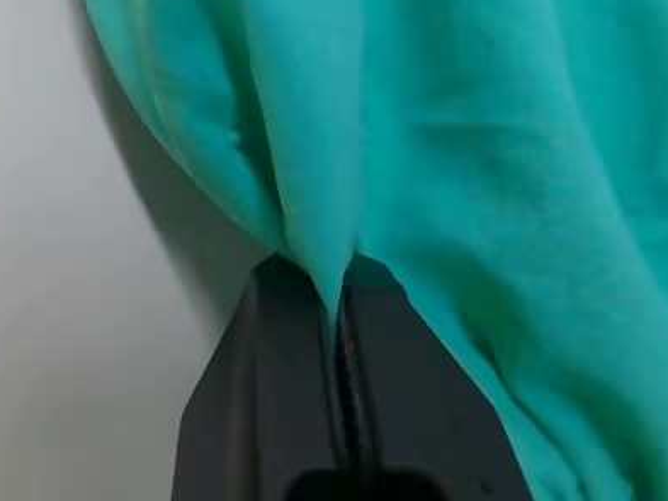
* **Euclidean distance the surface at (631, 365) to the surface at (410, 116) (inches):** 2
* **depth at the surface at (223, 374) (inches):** 3
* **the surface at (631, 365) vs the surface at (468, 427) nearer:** surface at (468, 427)
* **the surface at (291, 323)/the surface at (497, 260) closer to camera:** surface at (291, 323)
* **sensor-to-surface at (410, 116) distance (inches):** 4
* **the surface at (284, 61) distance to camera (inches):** 3
